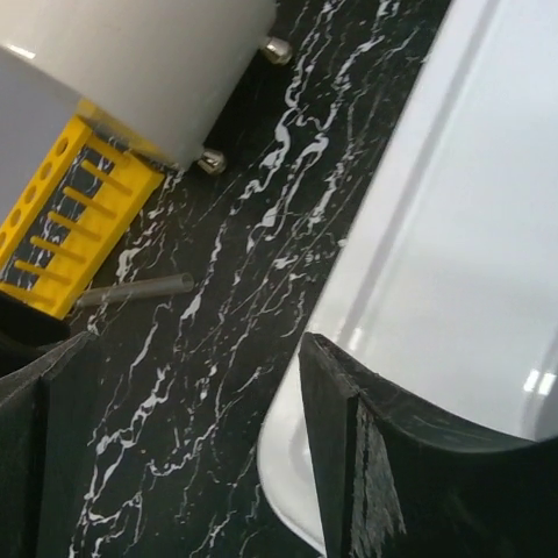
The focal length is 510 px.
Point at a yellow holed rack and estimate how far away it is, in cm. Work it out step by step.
Position in the image: (131, 180)
Edges: (22, 193), (109, 251)
Size in pixels = √((109 - 22)² + (251 - 193)²) = 105 px
Physical size ≈ 11.4 cm
Depth = focal length · physical size / size in pixels = 510 · 11.4 / 105 = 55.4 cm
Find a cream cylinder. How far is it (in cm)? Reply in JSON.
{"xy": [145, 58], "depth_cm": 37.4}
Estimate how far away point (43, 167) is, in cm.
55.5
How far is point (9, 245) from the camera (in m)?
0.555
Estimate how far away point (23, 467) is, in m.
0.090
